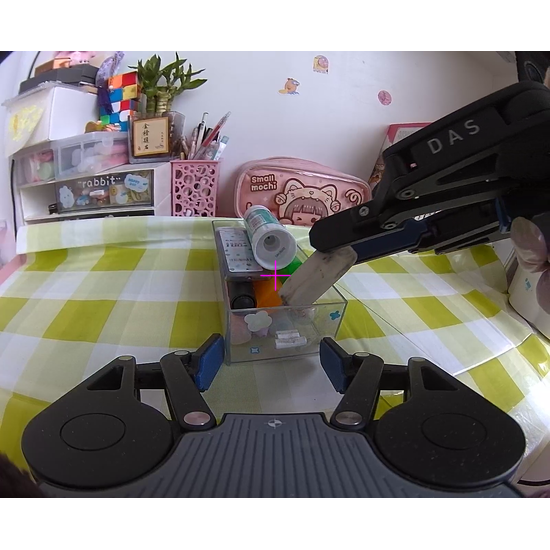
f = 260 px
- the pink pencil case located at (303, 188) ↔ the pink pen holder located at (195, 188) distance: 0.16 meters.
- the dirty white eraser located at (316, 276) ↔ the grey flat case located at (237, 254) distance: 0.07 meters.
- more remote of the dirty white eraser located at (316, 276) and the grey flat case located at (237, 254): The grey flat case.
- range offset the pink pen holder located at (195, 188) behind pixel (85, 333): 0.21 meters.
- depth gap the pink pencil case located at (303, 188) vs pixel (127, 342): 0.21 meters.
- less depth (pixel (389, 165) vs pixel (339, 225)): Pixel (389, 165).
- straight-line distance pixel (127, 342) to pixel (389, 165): 0.19 meters.
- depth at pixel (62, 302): 0.18 meters.
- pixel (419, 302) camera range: 0.25 meters.
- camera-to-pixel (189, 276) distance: 0.25 meters.
